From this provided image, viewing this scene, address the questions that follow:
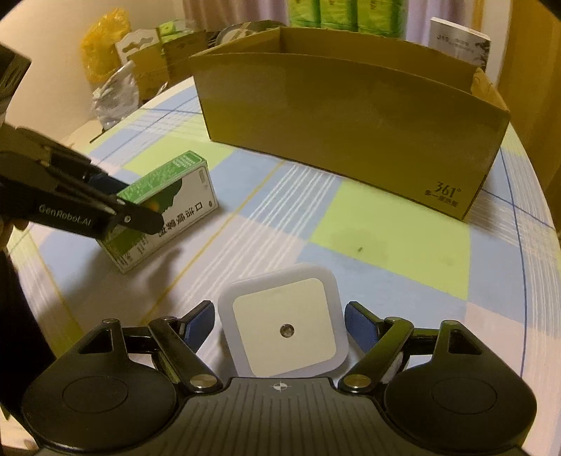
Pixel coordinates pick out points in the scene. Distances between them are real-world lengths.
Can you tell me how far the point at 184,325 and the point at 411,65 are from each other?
1.386ft

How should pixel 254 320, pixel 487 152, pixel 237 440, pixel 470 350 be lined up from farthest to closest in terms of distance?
1. pixel 487 152
2. pixel 254 320
3. pixel 470 350
4. pixel 237 440

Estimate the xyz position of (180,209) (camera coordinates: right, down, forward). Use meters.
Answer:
(-0.089, -0.028, 0.219)

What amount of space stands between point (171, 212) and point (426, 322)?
0.740ft

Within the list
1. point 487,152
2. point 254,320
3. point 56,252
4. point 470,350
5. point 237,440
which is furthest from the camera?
point 56,252

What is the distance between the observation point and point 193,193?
220mm

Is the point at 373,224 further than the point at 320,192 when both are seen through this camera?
No

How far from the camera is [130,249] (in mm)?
198

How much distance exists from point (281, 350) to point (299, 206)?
160mm

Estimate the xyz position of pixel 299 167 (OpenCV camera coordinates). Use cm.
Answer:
(2.2, -8.3, 28.6)

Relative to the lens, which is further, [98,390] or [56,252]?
[56,252]

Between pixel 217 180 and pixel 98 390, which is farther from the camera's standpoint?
pixel 217 180

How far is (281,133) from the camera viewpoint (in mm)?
270

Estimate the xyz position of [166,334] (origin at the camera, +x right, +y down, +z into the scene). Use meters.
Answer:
(-0.039, 0.032, 0.080)

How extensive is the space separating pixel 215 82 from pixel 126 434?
0.314 meters

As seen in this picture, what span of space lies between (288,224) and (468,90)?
34.0 centimetres

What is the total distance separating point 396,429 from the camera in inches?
1.54

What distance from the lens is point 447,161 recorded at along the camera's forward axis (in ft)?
0.620

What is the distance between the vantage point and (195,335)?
0.104 metres

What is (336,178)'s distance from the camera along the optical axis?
0.271 meters

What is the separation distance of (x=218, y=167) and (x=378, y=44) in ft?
0.994

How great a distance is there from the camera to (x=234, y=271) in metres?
0.205

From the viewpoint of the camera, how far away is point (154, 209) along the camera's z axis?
0.649 feet
